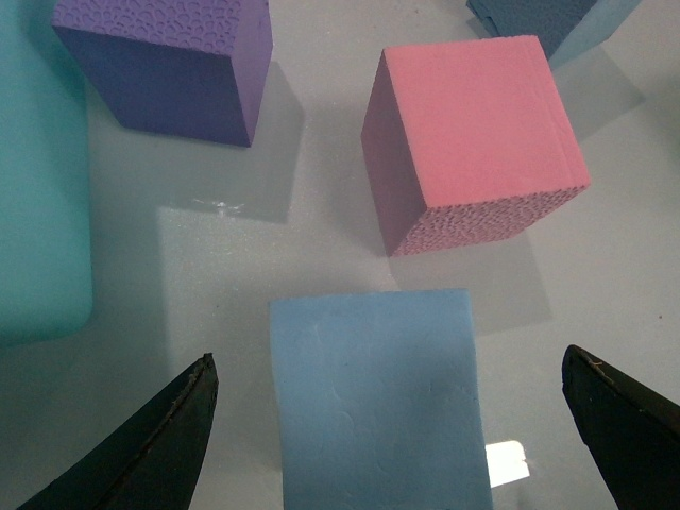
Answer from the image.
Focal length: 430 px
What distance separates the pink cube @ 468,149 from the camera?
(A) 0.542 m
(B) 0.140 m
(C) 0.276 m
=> (B)
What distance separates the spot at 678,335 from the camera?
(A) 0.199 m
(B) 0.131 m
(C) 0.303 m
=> (A)
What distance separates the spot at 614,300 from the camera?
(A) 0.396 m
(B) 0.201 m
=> (B)
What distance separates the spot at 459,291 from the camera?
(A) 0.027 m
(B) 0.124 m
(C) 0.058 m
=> (B)
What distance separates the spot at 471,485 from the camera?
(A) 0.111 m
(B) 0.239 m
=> (A)
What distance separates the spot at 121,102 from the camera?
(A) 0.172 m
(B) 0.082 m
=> (A)
